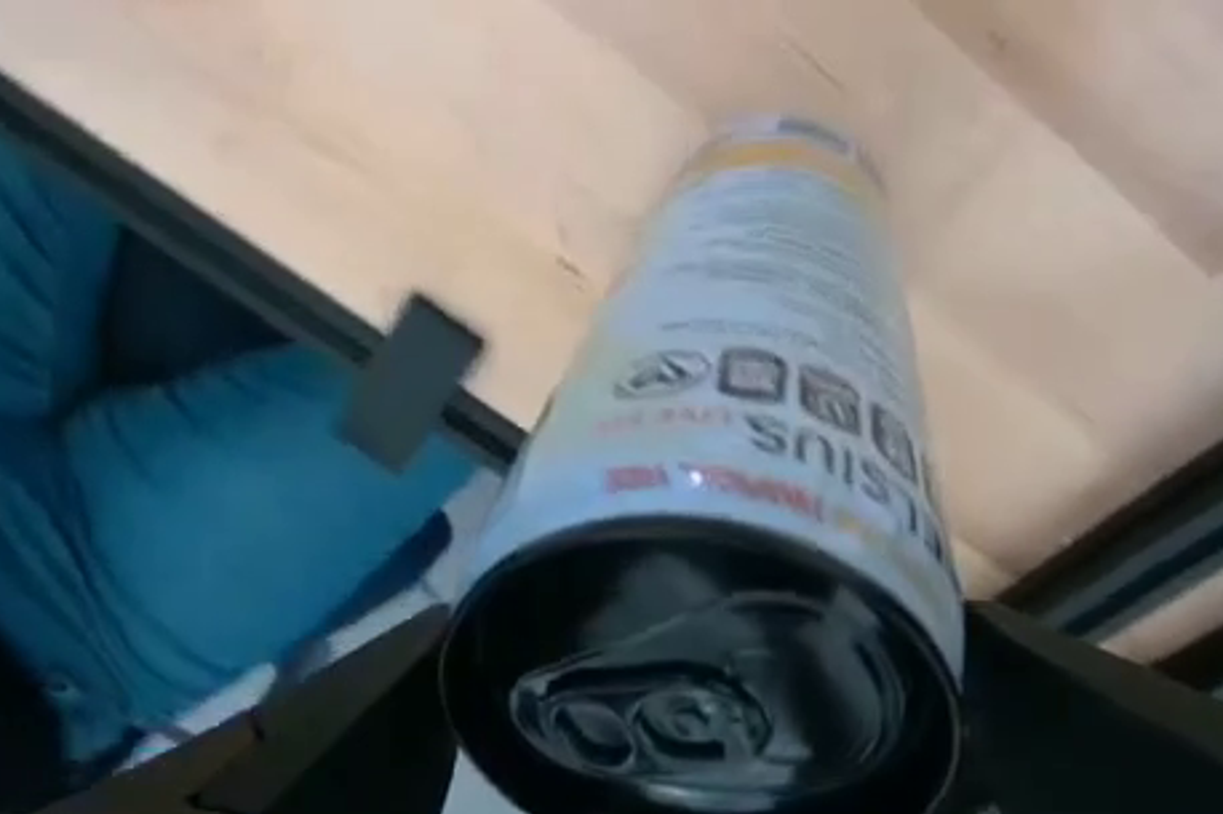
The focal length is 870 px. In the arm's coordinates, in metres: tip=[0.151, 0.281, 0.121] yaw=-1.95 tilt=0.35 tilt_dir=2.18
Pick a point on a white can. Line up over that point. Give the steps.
White can: pixel (724, 508)
Where the gripper would land: (720, 632)
Offset right in the picture ≈ 0.001 m
Offset up in the picture ≈ 0.030 m
Picture right, in the arm's axes = (cos(yaw), sin(yaw)) = (cos(-1.95), sin(-1.95)) = (-0.370, -0.929)
Picture up, in the arm's axes = (-sin(yaw), cos(yaw)) = (0.929, -0.370)
Move = offset right × picture right + offset up × picture up = 0.001 × (-0.370, -0.929) + 0.030 × (0.929, -0.370) = (0.028, -0.012) m
New position = tip + move = (0.151, 0.281) + (0.028, -0.012) = (0.179, 0.269) m
Distance to move = √(0.028² + (-0.012)²) = 0.030 m
Lined up before moving (within 0.02 m)? 0.030 ≥ 0.02, so no
